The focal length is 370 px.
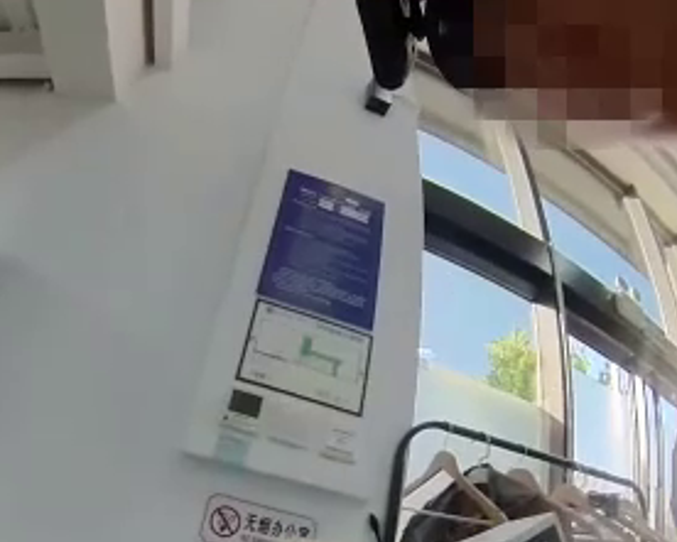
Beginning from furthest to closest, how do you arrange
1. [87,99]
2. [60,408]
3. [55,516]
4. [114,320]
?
[87,99] → [114,320] → [60,408] → [55,516]

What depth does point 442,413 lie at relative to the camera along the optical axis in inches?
52.79

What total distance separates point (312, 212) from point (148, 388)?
0.672m

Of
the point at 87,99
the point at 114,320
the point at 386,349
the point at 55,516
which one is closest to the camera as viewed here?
the point at 55,516

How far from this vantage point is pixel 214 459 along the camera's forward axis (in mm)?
633

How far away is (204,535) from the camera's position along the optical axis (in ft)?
1.861

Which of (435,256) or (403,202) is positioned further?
(435,256)

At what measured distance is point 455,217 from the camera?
185.3cm

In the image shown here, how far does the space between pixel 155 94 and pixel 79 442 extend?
47.13 inches

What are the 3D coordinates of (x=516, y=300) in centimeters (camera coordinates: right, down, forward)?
(89.8, 10.7, 193.3)

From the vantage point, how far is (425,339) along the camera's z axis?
151.7cm

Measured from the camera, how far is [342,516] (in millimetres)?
697

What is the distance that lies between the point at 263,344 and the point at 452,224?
50.07 inches

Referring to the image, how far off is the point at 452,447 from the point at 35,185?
133.7 cm

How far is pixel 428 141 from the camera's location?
257.5 cm

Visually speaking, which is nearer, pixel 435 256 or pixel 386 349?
pixel 386 349

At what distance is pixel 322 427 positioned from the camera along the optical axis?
76.0 centimetres

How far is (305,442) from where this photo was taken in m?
0.726

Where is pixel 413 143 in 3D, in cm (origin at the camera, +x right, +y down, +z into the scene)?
(29.1, -48.9, 153.0)

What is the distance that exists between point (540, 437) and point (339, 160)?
1379 mm

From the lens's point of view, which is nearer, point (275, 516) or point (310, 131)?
point (275, 516)

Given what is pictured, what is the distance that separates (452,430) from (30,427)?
991 mm

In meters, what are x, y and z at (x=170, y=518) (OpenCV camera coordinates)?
(-0.316, 0.479, 0.558)
